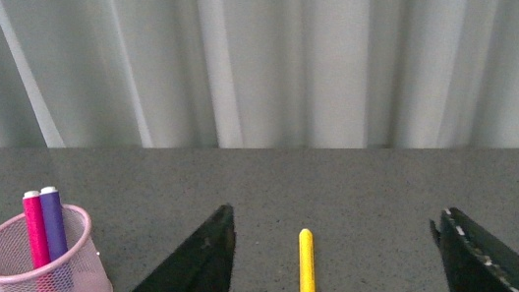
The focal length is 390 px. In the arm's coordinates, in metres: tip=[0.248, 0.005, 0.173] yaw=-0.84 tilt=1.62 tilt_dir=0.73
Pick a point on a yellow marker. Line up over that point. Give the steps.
Yellow marker: at (306, 243)
Spot straight below the gripper: below the image
Gap right in the image ≈ -0.009 m
Gap up in the image ≈ 0.255 m
Image right, in the arm's axes = (cos(yaw), sin(yaw)) = (cos(-0.84), sin(-0.84)) = (0.667, -0.745)
Image up, in the arm's axes = (-sin(yaw), cos(yaw)) = (0.745, 0.667)
Move = gap right · image right + gap up · image up = -0.009 · (0.667, -0.745) + 0.255 · (0.745, 0.667) = (0.184, 0.177) m
Target = tip + move = (0.248, 0.005) + (0.184, 0.177) = (0.432, 0.182) m
Distance to move = √(0.184² + 0.177²) = 0.255 m
Lined up before the move (within 0.02 m)? 0.255 ≥ 0.02, so no
